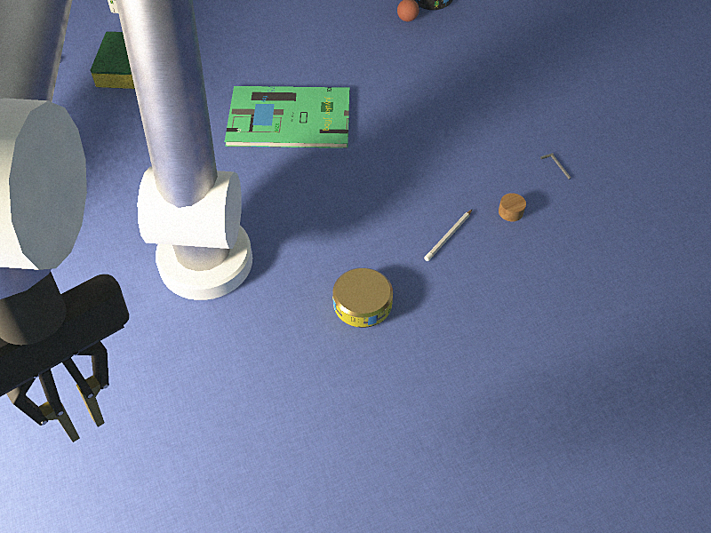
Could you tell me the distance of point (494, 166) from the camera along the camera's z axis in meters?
1.23

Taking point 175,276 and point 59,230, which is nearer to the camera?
point 59,230

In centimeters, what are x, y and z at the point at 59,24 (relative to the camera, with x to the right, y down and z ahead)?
(-19.8, -16.2, 49.6)

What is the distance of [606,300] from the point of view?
107.4 cm

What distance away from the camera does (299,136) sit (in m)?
1.26

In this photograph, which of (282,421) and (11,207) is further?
(282,421)

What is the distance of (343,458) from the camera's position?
3.057 ft

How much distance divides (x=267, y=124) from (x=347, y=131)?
137mm

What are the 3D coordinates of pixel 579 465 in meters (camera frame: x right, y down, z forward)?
(0.280, 0.250, 0.928)

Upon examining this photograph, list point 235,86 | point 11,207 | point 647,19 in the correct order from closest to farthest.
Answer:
point 11,207
point 235,86
point 647,19

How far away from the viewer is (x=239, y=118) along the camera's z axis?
128.1 cm

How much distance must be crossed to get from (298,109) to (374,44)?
0.24 metres

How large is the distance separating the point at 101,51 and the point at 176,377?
679mm

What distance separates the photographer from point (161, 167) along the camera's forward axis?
0.92 meters

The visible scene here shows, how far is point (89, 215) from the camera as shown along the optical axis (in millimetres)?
1165

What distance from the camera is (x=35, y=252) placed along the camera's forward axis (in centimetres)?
44.8

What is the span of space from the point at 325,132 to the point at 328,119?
0.03 m

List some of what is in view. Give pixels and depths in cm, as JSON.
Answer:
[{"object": "sponge", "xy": [112, 63], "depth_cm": 132.4}, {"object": "cylinder", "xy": [512, 207], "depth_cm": 114.9}]
